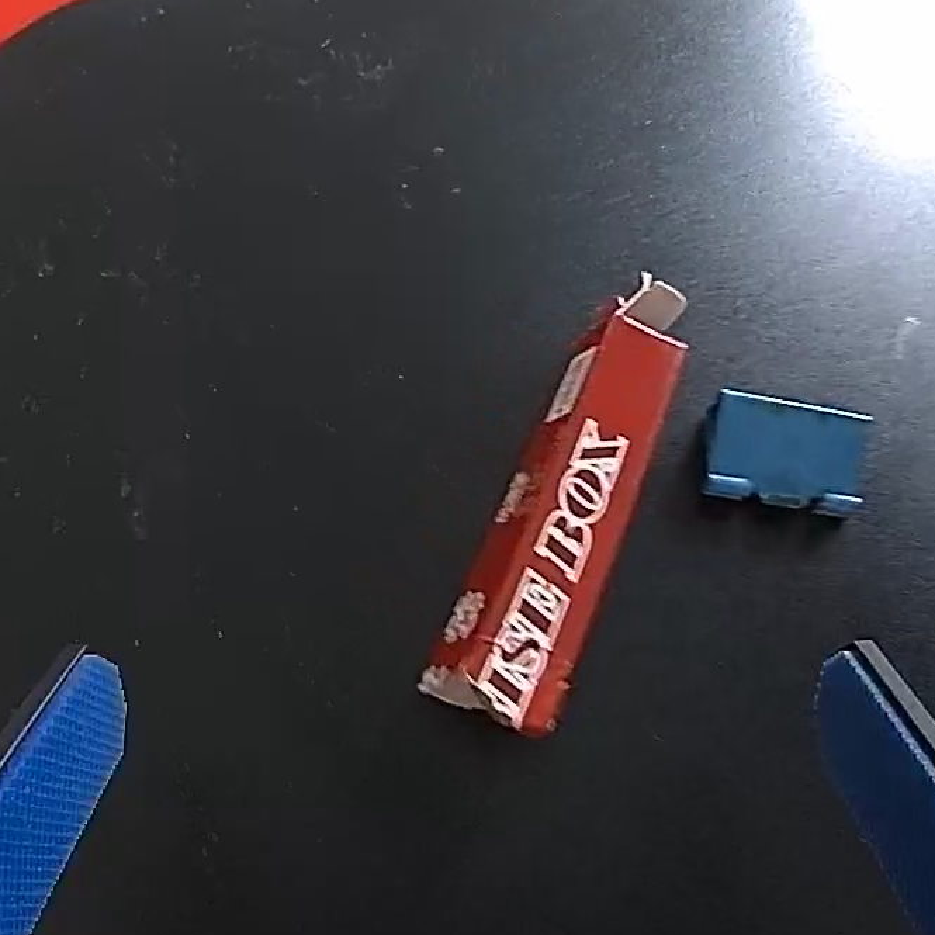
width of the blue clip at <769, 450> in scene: 2 cm
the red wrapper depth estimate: 14 cm
